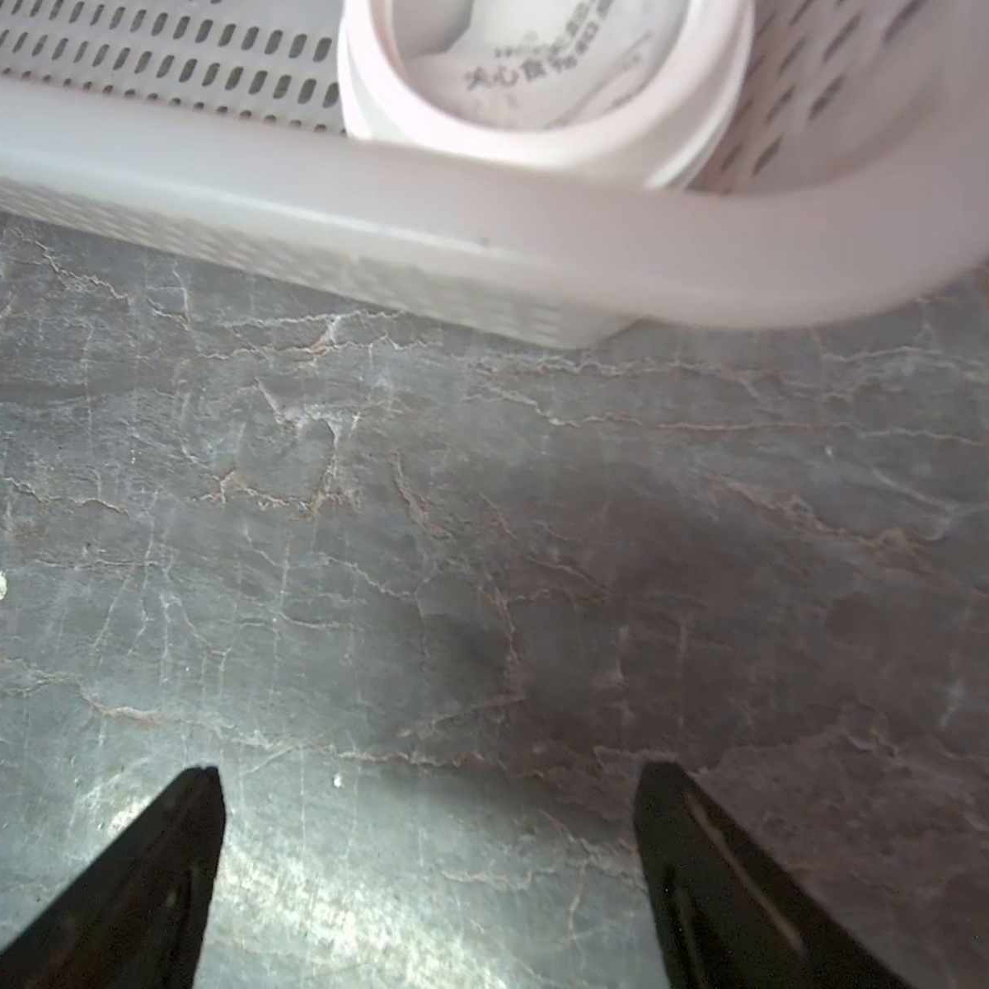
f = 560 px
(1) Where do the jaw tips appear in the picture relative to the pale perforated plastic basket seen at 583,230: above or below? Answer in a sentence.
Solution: The jaw tips appear below the pale perforated plastic basket seen at 583,230 in the picture.
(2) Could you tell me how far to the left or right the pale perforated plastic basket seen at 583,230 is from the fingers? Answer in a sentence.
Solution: The left/right displacement of the pale perforated plastic basket seen at 583,230 relative to the tool tip is 1.7 cm to the right.
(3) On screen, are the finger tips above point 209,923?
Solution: Yes.
